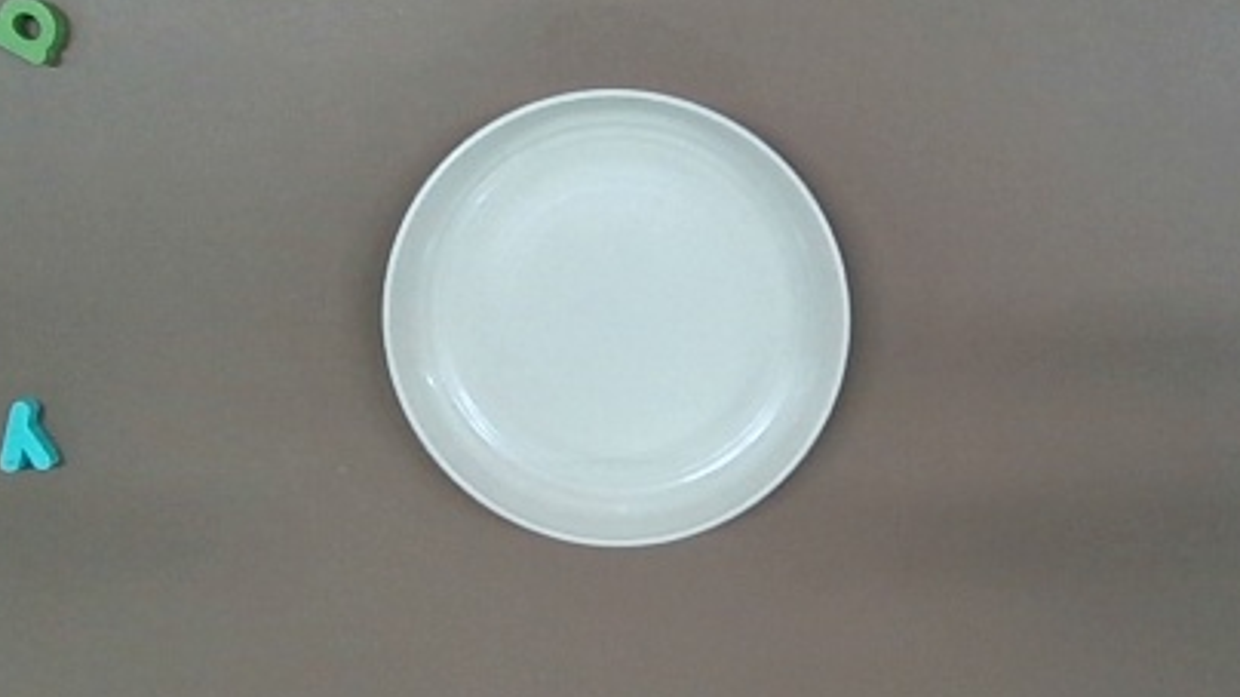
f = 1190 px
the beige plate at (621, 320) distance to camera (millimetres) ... 525
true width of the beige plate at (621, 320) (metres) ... 0.201
